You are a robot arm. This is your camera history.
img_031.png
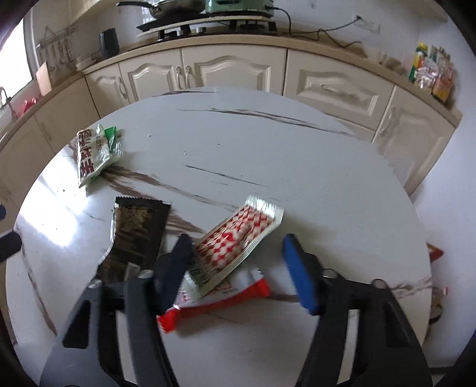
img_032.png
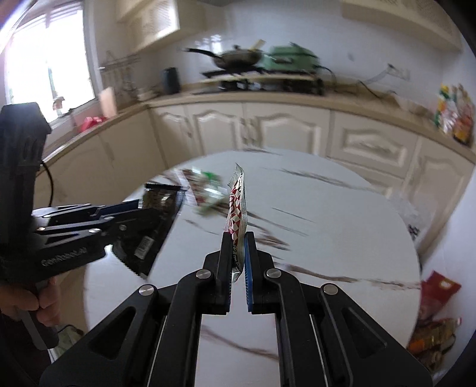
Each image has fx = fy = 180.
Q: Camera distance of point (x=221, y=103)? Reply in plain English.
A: I'd say 34.0 inches.
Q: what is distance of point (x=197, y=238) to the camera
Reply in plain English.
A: I'd say 10.4 inches.
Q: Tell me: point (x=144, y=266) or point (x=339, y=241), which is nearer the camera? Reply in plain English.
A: Point (x=144, y=266), I think.
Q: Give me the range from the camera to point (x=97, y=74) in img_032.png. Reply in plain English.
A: Close to 41.1 inches.
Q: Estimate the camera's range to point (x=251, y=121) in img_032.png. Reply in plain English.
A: It's roughly 33.3 inches from the lens.
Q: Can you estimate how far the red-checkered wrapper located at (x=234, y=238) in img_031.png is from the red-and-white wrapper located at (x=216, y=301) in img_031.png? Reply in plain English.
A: My estimate is 1.7 inches.
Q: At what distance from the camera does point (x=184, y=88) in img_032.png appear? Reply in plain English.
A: I'd estimate 59.7 inches.
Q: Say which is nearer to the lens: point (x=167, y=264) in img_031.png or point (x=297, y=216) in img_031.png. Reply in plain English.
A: That's point (x=167, y=264) in img_031.png.
